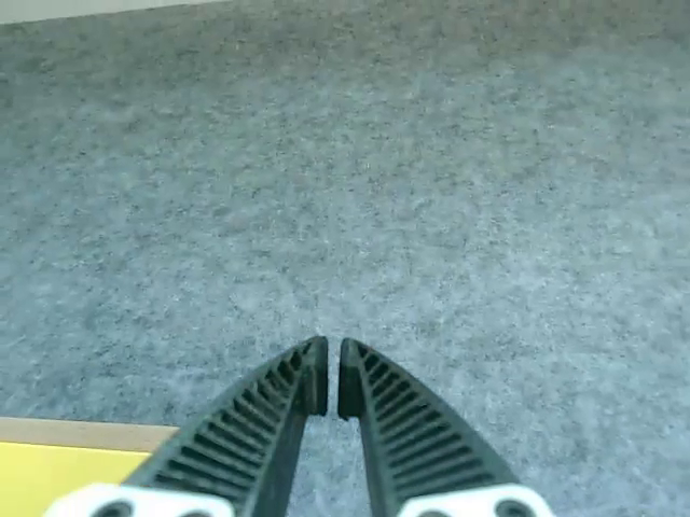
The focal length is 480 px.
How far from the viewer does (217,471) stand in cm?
8.1

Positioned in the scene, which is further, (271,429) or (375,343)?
(375,343)

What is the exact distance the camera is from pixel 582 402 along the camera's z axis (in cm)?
19.1

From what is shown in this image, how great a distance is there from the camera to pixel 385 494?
3.19 inches

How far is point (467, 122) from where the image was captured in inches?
11.02

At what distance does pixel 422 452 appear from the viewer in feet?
0.290

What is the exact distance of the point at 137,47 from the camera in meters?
0.347

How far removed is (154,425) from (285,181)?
13.7cm

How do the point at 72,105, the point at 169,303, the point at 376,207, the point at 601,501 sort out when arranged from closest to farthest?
1. the point at 601,501
2. the point at 169,303
3. the point at 376,207
4. the point at 72,105

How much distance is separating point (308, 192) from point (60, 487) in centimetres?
16.7

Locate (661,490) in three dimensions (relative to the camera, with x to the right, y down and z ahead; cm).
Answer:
(10.7, 8.2, 17.2)

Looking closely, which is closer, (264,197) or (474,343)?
(474,343)

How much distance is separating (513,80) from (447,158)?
0.076 meters

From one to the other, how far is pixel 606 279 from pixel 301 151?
17.1 cm

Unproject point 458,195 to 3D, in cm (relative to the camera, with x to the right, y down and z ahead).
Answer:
(5.2, -3.3, 25.1)

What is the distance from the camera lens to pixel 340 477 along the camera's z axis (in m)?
0.183

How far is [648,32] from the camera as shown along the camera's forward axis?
311mm

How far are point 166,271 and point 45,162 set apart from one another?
0.400 ft

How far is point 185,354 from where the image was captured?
0.216 meters

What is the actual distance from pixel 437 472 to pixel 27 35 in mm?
444

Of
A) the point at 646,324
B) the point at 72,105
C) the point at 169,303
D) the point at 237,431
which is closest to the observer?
the point at 237,431

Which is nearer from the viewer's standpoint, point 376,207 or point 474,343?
point 474,343

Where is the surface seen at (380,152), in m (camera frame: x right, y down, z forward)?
(0.012, -0.060, 0.272)
